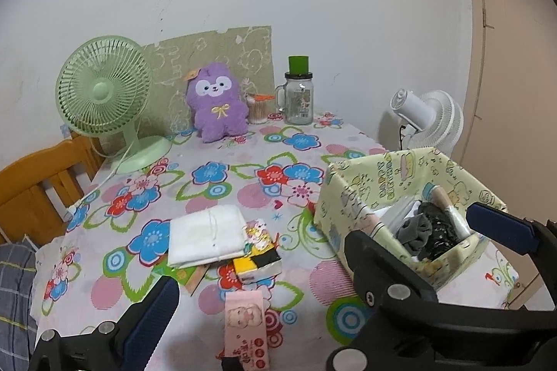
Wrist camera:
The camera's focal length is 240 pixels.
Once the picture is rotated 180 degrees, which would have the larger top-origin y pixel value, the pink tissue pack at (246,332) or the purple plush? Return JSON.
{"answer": "the purple plush"}

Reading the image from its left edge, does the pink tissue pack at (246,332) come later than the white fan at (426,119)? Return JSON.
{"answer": "no"}

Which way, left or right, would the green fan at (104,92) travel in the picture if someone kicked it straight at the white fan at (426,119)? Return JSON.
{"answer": "right"}

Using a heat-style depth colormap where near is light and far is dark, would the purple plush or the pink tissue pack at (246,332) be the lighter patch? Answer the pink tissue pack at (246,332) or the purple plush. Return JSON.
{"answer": "the pink tissue pack"}

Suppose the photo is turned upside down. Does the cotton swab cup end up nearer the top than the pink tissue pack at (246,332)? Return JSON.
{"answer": "no"}

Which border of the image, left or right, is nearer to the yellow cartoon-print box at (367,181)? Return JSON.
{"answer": "right"}

